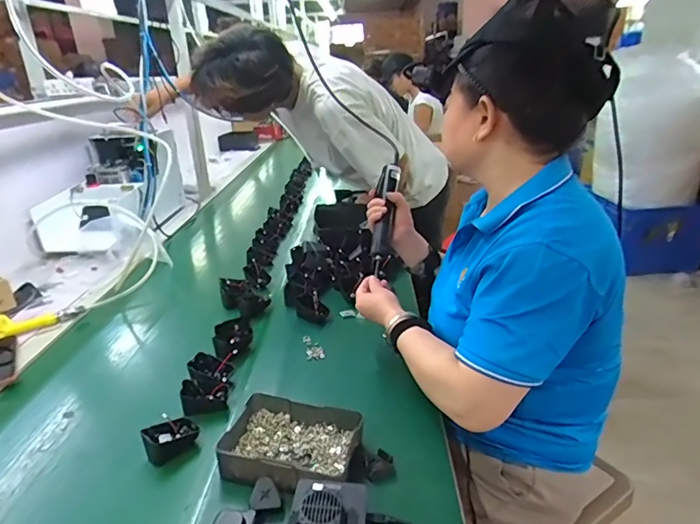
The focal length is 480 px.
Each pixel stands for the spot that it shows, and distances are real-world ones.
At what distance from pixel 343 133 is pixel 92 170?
2.488 feet

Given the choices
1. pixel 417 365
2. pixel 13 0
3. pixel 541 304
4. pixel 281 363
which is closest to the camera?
pixel 541 304

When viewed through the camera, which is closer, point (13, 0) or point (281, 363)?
point (281, 363)

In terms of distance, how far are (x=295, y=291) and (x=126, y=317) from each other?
39.0 centimetres

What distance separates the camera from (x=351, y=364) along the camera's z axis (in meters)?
0.826

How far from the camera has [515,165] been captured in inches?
27.89

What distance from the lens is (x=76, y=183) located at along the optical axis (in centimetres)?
141.7

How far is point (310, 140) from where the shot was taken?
1492 mm

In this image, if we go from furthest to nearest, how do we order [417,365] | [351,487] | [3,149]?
[3,149] → [417,365] → [351,487]

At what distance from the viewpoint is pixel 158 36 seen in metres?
1.631

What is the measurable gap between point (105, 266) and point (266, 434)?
0.812 meters

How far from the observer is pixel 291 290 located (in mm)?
1010

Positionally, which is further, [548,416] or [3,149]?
[3,149]

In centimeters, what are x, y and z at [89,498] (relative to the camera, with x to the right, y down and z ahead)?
(-32.6, 29.6, 59.7)

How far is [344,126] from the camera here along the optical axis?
1.298 meters

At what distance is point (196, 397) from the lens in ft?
2.312

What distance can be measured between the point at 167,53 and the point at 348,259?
1113 mm

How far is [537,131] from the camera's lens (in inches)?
34.45

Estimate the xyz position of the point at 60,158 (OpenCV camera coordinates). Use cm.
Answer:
(-82.5, -29.5, 136.0)

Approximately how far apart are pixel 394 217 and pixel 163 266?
0.668 metres

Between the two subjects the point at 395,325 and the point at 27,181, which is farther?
the point at 27,181

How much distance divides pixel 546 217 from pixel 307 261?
1.998 ft

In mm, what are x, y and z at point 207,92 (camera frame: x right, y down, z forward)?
(-347, -412, 1156)
